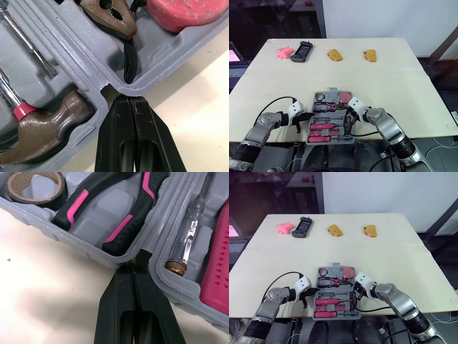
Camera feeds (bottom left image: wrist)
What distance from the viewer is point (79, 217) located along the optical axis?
105 millimetres

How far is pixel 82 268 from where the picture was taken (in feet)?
0.308

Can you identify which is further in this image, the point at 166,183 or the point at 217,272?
the point at 166,183

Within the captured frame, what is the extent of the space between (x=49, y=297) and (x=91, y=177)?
0.092 metres

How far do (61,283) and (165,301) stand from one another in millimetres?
64

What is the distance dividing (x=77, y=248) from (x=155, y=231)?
0.053 metres

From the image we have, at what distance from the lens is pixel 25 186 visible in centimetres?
10.8

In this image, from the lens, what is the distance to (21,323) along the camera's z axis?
0.081 meters

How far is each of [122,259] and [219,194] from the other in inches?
4.20

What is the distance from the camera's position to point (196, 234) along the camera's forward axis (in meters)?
0.103

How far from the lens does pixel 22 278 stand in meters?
0.091

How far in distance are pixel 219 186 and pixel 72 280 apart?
144mm

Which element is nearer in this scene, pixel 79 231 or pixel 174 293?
pixel 174 293

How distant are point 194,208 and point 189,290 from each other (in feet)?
0.220

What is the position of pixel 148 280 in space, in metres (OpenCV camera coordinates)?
(0.018, 0.013, 0.075)

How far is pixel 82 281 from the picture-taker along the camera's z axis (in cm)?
9.1

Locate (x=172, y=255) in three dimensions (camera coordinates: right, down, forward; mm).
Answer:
(37, -1, 90)

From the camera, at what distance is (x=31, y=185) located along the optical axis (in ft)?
0.353

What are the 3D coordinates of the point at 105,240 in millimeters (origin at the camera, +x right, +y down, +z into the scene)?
(-6, -10, 89)

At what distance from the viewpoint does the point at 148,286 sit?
0.070 metres
